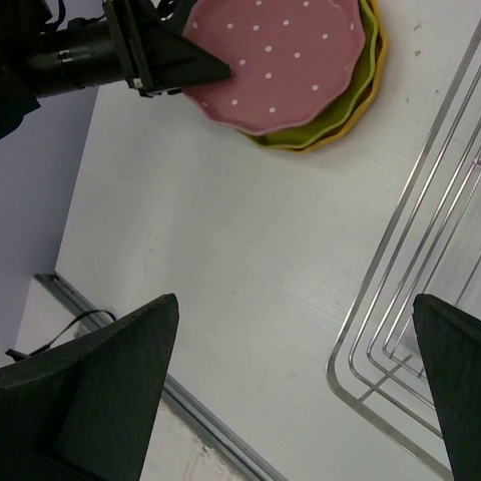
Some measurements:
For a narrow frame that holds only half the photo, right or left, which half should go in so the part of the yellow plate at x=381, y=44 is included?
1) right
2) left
1)
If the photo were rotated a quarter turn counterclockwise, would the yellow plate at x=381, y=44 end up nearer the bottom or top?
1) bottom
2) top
2)
